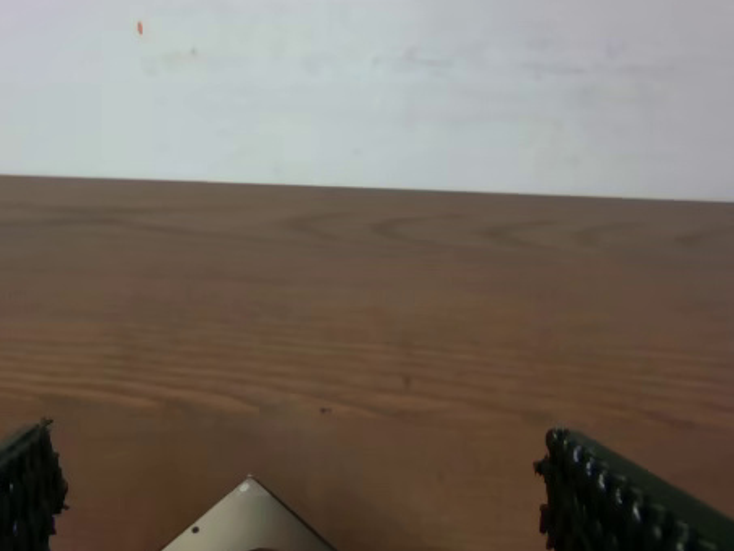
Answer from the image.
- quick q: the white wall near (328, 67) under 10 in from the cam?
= no
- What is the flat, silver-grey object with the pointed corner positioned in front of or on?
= The brown wood-grain surface
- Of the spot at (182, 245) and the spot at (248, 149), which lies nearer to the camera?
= spot at (182, 245)
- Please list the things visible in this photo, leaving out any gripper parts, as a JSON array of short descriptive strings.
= ["brown wood-grain surface", "pale wall-like surface", "flat silver-grey object with a pointed corner"]
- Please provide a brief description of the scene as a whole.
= The photo shows a brown surface with a visible wood grain, beyond which is a plain, pale area with a small orange mark. Dark, textured gripper fingers appear at the lower left and lower right edges. Between them, the corner of a flat, silver-grey object is visible at the bottom.
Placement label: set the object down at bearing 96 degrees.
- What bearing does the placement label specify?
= 96 degrees
